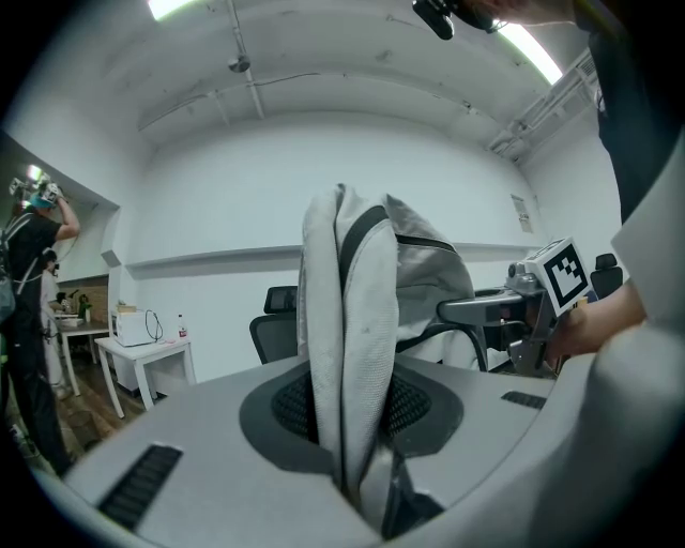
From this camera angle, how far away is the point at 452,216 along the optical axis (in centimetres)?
123.2

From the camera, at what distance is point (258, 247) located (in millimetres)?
1062

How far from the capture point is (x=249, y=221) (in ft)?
3.55

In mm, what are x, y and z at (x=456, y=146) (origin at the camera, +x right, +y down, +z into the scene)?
(1344, -1520, 1387)

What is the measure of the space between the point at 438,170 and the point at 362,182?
0.83 meters

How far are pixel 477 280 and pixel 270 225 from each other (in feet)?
6.22

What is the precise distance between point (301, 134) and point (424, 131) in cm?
135.5

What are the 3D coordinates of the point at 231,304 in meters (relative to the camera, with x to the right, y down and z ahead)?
(-0.886, 0.247, 1.121)

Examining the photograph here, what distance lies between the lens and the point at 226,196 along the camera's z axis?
1.09 meters

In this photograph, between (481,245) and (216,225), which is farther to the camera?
(481,245)

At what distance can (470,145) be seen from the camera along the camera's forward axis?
143.2 cm

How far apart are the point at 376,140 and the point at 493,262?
1729 millimetres

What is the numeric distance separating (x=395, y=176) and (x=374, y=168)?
0.19 m

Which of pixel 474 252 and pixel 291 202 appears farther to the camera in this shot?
pixel 474 252

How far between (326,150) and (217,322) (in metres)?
1.73

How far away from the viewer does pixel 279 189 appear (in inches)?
44.55

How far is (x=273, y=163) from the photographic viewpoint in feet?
3.79

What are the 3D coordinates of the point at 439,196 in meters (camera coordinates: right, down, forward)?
(0.859, -0.693, 1.245)

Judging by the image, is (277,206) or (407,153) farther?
(407,153)

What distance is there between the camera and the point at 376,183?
3.940 ft

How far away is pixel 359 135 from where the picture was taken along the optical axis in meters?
1.26
